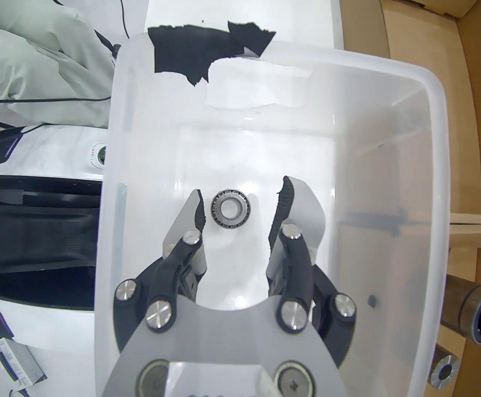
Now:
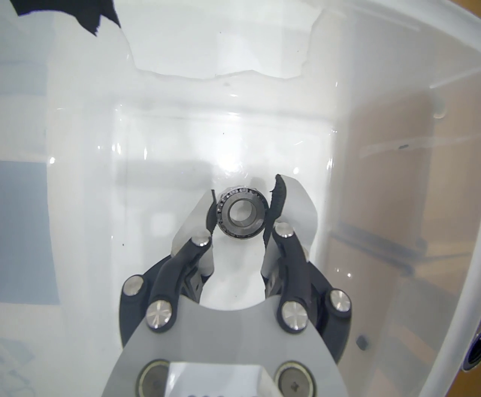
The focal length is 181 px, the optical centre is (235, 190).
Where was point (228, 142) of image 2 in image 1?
[257, 153]
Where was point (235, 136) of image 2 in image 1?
[262, 149]
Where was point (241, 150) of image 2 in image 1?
[266, 158]
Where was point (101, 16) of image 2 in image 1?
[201, 77]
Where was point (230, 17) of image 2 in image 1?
[256, 71]
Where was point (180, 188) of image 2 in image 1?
[223, 186]
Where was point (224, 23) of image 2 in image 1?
[252, 75]
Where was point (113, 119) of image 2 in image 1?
[179, 139]
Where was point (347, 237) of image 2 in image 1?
[352, 220]
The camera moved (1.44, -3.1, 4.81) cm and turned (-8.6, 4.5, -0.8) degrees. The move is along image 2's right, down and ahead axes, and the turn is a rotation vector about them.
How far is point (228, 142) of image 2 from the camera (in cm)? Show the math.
Match in image 1: (257, 153)
Lens distortion: small
Corrected for the turn = (257, 153) rotated by (8.6, -4.5, 0.8) degrees = (244, 124)
Disparity in y = 124 − 142 = -18 px
Pixels from centre = 124 − 190 = -66 px
Depth = (focal length × move down − pixels from centre × move ahead) ÷ disparity = (181 × (-3.1) − (-66) × 4.81) ÷ (-18) = (-561.1 − (-317.46)) ÷ (-18) = -243.64 ÷ (-18) = 13.5 cm
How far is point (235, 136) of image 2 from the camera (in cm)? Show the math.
Match in image 1: (262, 149)
Lens distortion: small
Corrected for the turn = (262, 149) rotated by (8.6, -4.5, 0.8) degrees = (249, 120)
Disparity in y = 120 − 136 = -16 px
Pixels from centre = 120 − 190 = -70 px
Depth = (focal length × move down − pixels from centre × move ahead) ÷ disparity = (181 × (-3.1) − (-70) × 4.81) ÷ (-16) = (-561.1 − (-336.7)) ÷ (-16) = -224.4 ÷ (-16) = 14.0 cm
